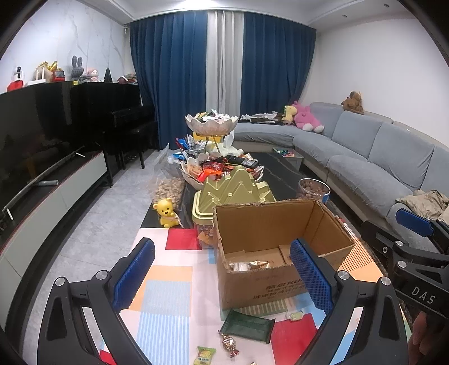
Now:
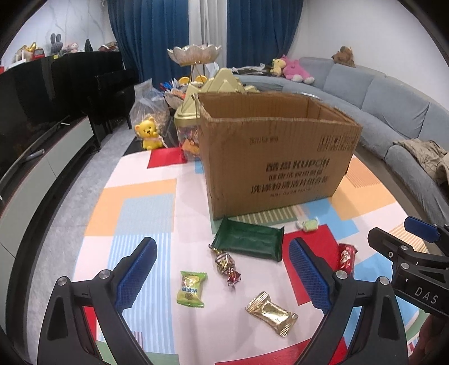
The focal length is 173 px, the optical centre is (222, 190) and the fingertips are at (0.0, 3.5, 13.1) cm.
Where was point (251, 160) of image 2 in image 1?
[255, 287]
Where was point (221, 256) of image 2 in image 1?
[226, 340]
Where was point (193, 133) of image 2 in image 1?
[208, 229]
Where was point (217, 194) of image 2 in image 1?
[227, 300]
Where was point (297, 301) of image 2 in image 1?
out of view
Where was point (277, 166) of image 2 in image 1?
[274, 286]
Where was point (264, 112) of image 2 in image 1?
[272, 218]
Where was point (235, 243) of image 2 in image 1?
[237, 330]
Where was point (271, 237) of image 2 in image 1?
[264, 327]
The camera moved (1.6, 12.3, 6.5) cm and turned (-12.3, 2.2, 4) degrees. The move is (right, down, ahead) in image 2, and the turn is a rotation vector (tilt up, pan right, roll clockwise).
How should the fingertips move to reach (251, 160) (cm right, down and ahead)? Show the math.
In image 1: (255, 287)
Lens distortion: too large to triangulate
Depth ≈ 18.9 cm
Right of the camera = (x - centre x) * depth / focal length = (251 - 222) * 18.9 / 173 = 3.2 cm
Down from the camera = (y - centre y) * depth / focal length = (160 - 190) * 18.9 / 173 = -3.3 cm
Offset = (right, down, depth) - fingertips = (3.2, -3.3, 18.9) - (0.0, 3.5, 13.1) = (3.2, -6.8, 5.8) cm
Would closing now pinch that exact spot? no
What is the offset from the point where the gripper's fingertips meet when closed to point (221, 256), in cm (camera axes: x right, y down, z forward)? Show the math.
In image 1: (226, 340)
Lens distortion: too large to triangulate
Depth ≈ 19.5 cm
Right of the camera ≈ -0.2 cm
Down from the camera ≈ 7.9 cm
Offset = (right, down, depth) - fingertips = (-0.2, 7.9, 19.5) - (0.0, 3.5, 13.1) = (-0.2, 4.4, 6.4) cm
Would closing now pinch that exact spot? no
